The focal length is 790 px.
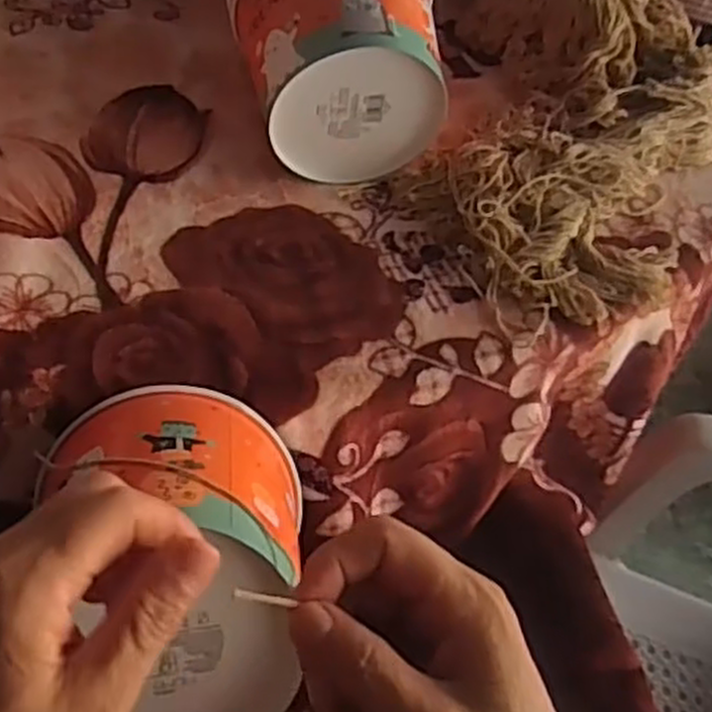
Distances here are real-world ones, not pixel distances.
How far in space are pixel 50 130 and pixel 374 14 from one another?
27.7 centimetres

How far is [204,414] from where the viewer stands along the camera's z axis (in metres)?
0.454

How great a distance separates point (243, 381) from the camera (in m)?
0.491

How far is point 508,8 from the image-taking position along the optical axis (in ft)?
2.498

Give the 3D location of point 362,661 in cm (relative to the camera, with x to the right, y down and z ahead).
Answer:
(0.1, 9.6, 26.3)

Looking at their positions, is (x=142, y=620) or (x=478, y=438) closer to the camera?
(x=142, y=620)

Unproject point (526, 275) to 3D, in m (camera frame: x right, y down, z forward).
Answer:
(0.117, -0.058, 0.575)

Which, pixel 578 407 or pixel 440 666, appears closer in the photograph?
pixel 440 666

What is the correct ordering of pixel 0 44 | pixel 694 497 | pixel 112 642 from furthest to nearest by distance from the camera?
pixel 694 497 → pixel 0 44 → pixel 112 642

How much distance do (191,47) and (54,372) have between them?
392mm

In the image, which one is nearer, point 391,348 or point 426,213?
point 391,348

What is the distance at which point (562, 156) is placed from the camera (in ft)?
2.100

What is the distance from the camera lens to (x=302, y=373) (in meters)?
0.504

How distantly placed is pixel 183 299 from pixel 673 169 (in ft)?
1.441

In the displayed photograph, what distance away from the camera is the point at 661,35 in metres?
0.735

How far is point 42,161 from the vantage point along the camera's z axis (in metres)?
0.581

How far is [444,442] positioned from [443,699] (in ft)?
1.002

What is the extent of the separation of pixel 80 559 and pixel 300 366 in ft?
0.925

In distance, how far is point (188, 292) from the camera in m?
0.527

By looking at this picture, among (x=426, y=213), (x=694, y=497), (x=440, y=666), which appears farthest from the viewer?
(x=694, y=497)

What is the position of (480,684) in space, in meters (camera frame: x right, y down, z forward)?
(0.037, 0.102, 0.265)

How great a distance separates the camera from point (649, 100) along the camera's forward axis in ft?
2.302

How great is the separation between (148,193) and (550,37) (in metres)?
0.400
